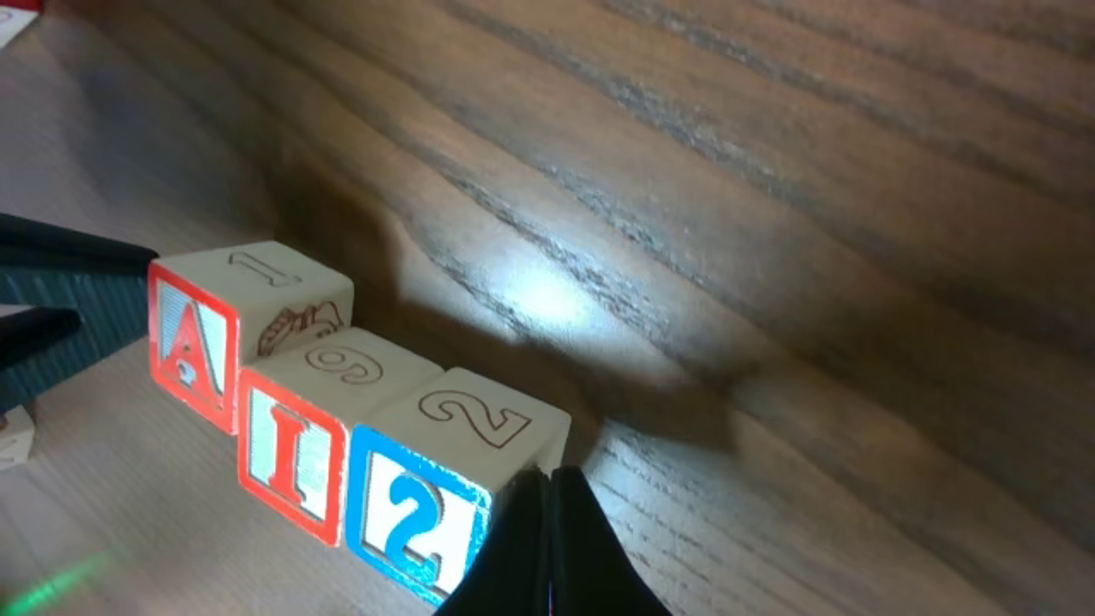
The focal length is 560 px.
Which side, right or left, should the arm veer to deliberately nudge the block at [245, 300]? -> left
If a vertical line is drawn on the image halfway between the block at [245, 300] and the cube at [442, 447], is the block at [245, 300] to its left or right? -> left
